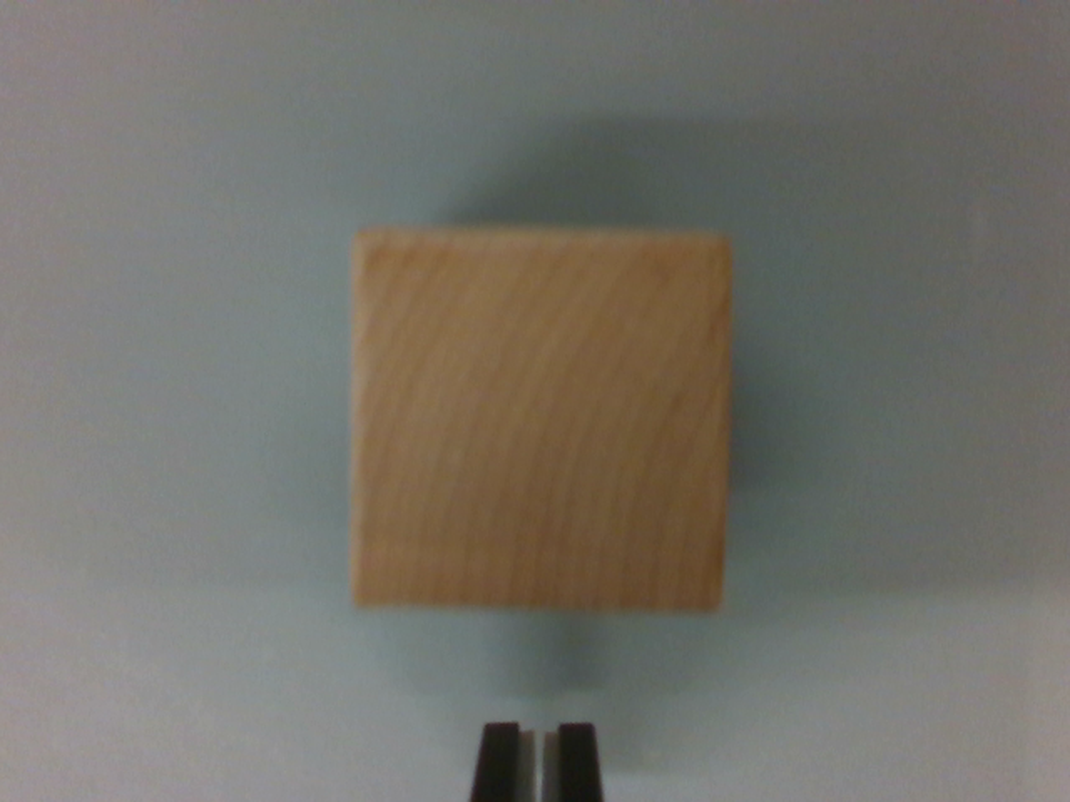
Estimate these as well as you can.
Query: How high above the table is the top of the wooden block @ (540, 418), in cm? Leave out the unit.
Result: 4.4
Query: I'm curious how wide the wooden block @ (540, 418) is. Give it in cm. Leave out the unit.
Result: 4.3
